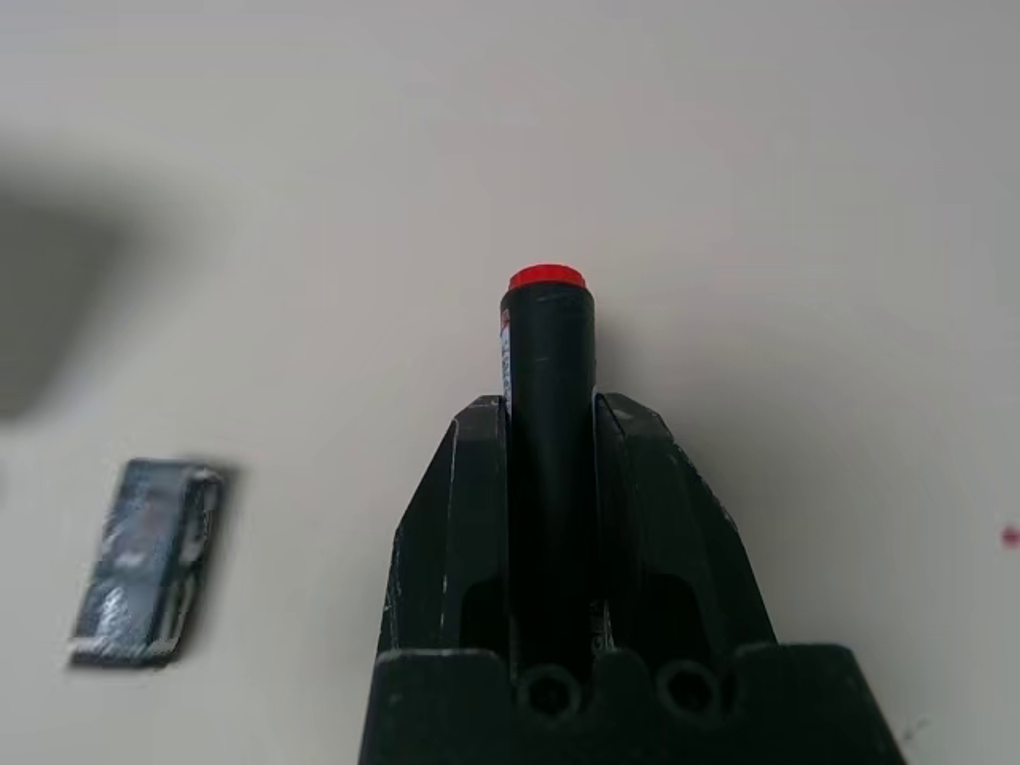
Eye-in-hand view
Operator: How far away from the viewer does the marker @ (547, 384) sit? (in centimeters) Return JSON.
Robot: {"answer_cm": 11.6}
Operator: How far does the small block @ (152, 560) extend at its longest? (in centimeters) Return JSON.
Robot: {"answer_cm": 4.4}
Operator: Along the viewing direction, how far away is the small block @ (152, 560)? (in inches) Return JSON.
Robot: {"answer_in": 5.2}
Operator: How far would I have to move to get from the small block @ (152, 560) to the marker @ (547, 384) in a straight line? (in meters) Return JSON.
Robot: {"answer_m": 0.091}
